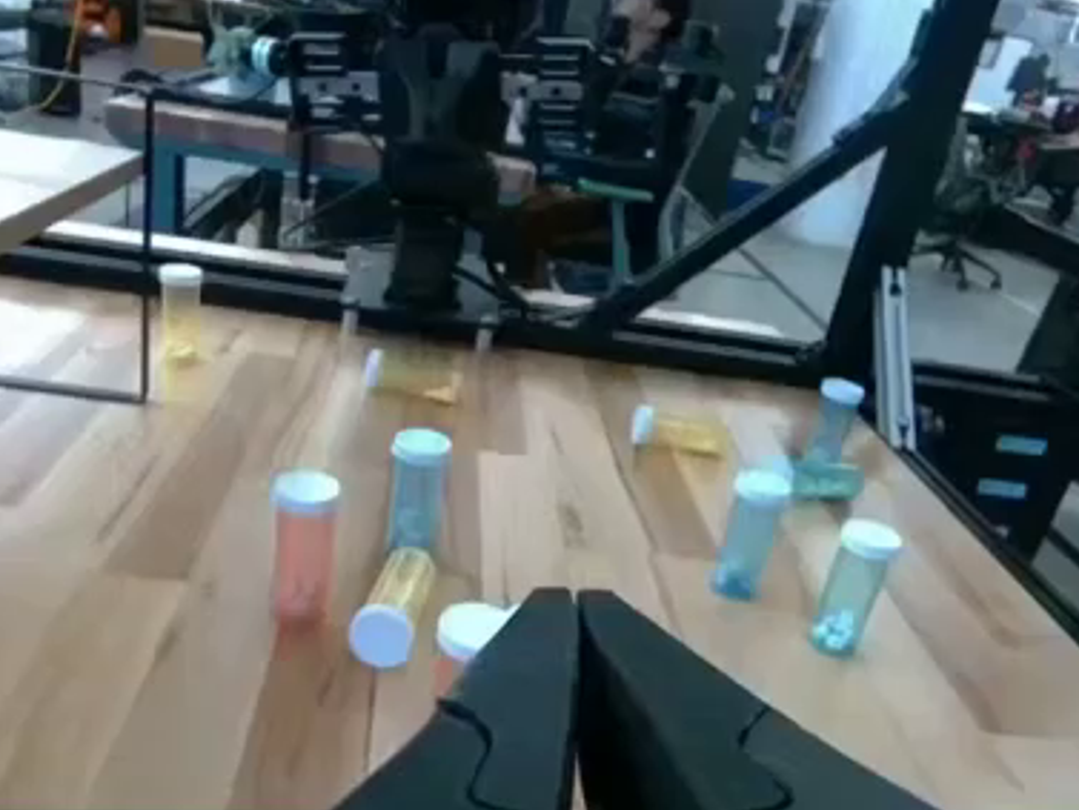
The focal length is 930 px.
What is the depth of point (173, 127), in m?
1.57
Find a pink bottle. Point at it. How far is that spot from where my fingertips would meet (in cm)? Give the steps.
Where the fingertips would meet: at (589, 636), depth ~ 11.0 cm
Pink bottle: at (304, 485), depth ~ 37.1 cm
Forward = object depth - fingertip depth = 37.1 - 11.0 = 26.1 cm
Right of the fingertips ~ -9.0 cm
Down from the fingertips ~ -1.5 cm
Straight-line distance = sqrt(forward**2 + right**2 + down**2) = sqrt(26.1**2 + (-9.0)**2 + (-1.5)**2) = 27.6 cm
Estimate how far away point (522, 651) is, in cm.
8.6
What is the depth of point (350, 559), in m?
0.44
